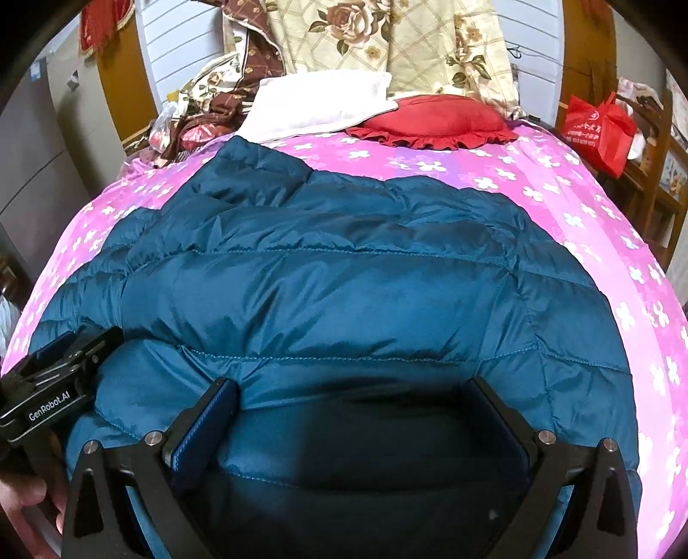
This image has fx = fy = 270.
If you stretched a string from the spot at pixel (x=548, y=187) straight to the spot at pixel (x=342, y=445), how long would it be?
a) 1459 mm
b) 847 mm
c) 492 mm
c) 492 mm
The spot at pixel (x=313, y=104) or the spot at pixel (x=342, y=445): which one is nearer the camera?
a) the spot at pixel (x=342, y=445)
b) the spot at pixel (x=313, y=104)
a) the spot at pixel (x=342, y=445)
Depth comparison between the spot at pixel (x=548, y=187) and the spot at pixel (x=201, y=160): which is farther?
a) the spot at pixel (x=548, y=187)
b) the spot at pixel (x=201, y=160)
b) the spot at pixel (x=201, y=160)
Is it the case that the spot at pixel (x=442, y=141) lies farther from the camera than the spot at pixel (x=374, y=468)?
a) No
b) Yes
b) Yes
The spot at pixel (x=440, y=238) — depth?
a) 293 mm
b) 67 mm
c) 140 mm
c) 140 mm
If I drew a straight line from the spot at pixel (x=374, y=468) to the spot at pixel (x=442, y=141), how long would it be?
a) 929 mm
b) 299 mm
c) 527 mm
c) 527 mm
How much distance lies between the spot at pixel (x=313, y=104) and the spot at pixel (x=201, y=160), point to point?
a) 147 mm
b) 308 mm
b) 308 mm
